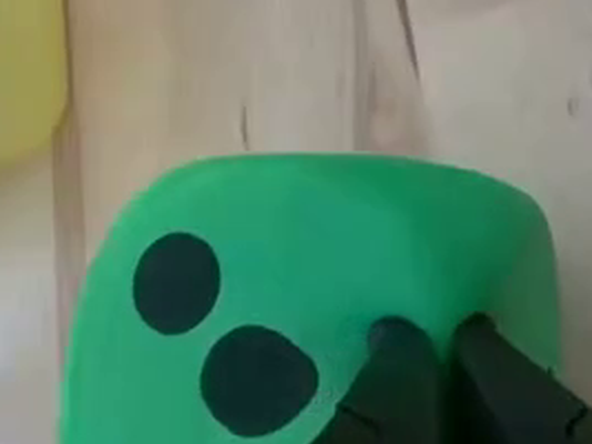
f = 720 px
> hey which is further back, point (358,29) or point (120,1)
Point (120,1)
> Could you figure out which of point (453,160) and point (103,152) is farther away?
Point (103,152)
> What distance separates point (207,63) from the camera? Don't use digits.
Twenty-two centimetres
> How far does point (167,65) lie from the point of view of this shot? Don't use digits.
Twenty-two centimetres
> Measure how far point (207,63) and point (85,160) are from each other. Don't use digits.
Five centimetres
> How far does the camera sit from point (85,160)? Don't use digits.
Twenty-three centimetres
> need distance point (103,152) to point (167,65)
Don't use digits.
Three centimetres
